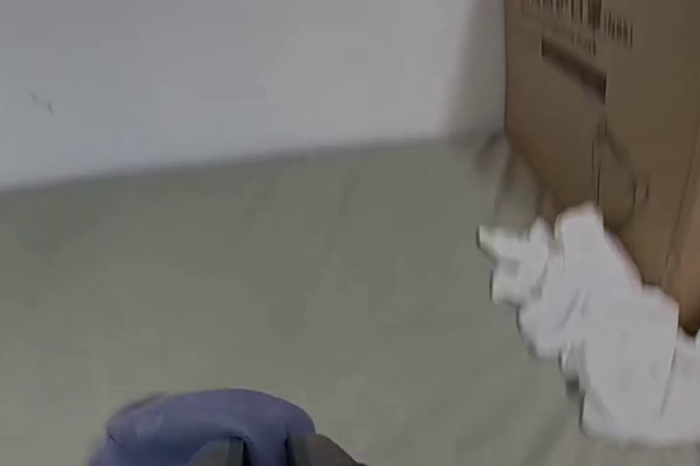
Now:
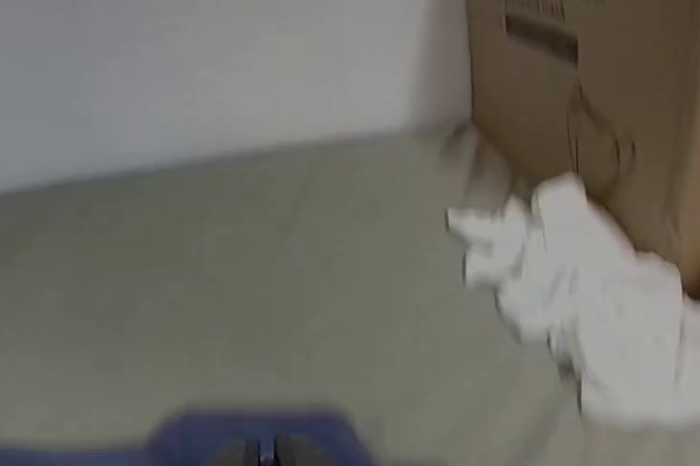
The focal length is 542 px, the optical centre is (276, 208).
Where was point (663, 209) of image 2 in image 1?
[669, 246]
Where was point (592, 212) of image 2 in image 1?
[607, 242]
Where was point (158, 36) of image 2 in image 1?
[208, 39]
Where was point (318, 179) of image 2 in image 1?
[357, 185]
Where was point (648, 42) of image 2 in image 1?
[669, 96]
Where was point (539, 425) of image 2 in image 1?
[543, 434]
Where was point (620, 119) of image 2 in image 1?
[639, 160]
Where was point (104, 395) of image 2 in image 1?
[166, 388]
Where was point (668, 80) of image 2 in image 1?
[683, 135]
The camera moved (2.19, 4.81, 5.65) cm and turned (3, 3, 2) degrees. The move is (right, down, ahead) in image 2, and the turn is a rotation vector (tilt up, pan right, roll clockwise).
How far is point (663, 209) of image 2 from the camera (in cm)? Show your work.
Match in image 1: (669, 246)
Lens distortion: too large to triangulate
Depth ≈ 39.5 cm
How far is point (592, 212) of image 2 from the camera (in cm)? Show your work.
Match in image 1: (607, 242)
Lens distortion: too large to triangulate
Depth ≈ 48.1 cm
